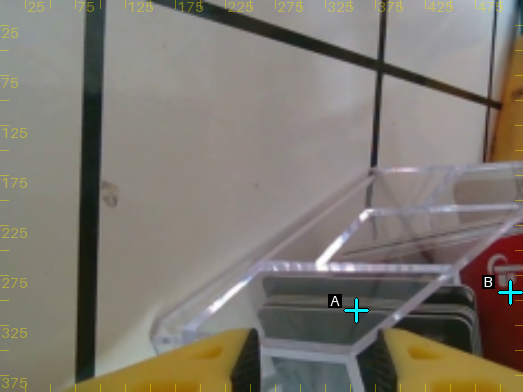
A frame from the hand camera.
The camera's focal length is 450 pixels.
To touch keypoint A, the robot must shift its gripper 1.0 cm to the right, 0.1 cm up and 1.1 cm forward.
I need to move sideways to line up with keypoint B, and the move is 5.2 cm to the right.
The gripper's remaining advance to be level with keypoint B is 2.5 cm.
